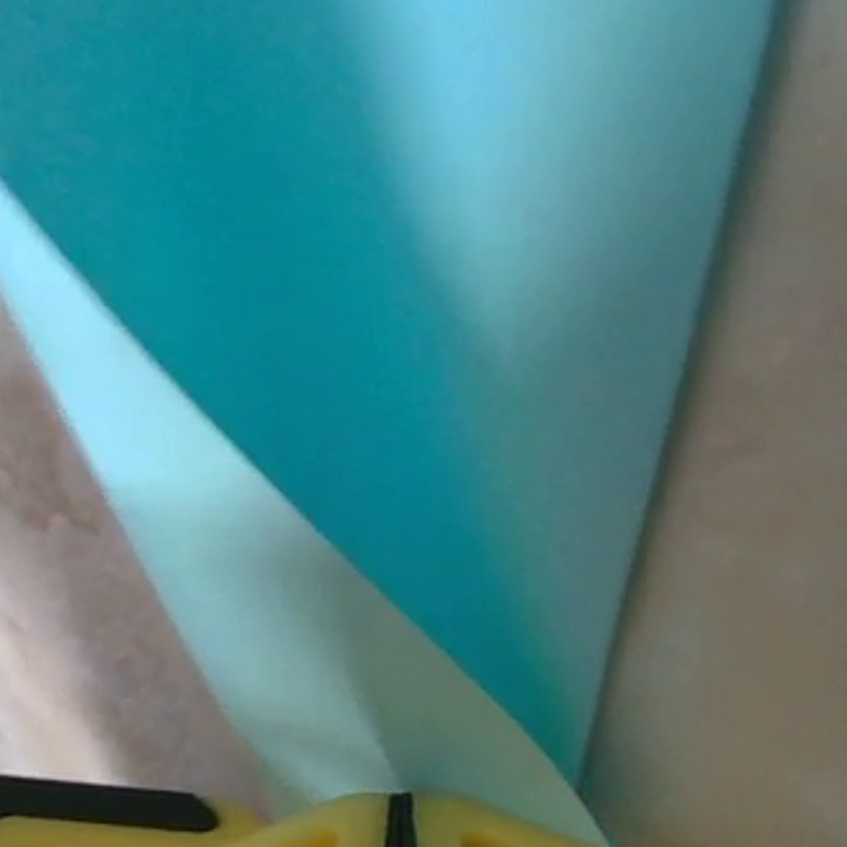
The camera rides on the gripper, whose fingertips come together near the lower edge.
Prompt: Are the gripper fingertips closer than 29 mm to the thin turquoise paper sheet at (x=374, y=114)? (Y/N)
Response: N

